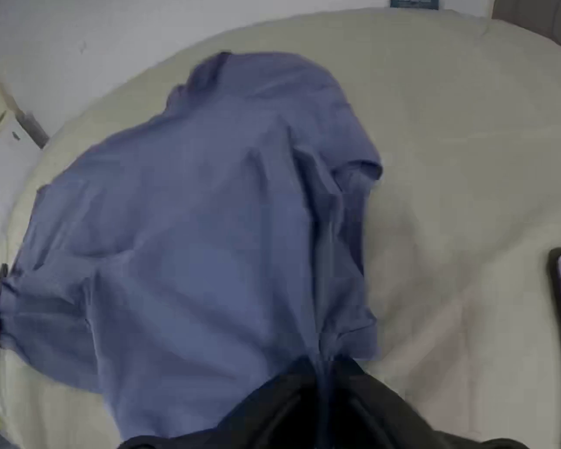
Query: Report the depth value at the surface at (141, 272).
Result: 7.3 in.
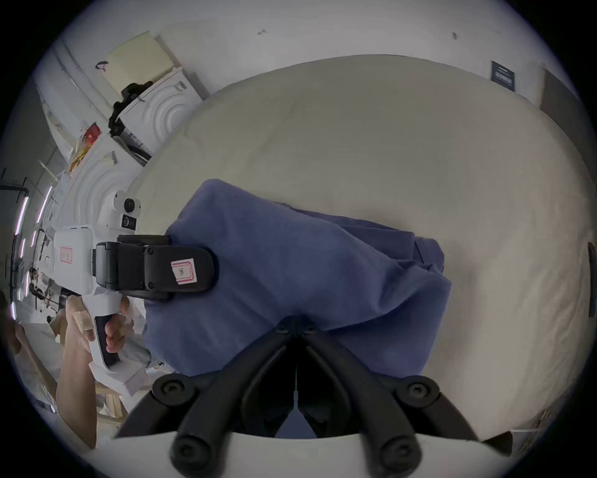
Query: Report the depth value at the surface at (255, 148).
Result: 10.0 in.
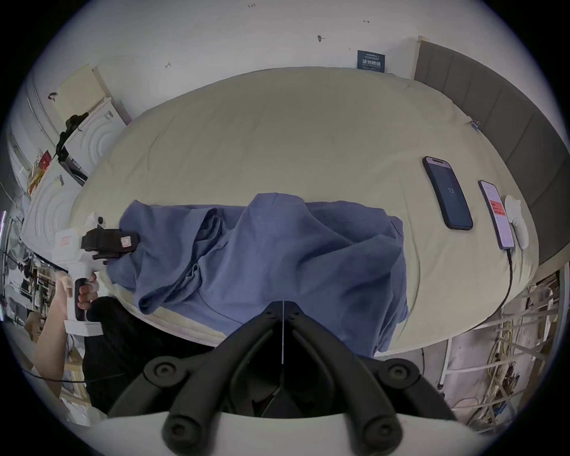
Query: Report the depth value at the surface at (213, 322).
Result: 6.8 in.
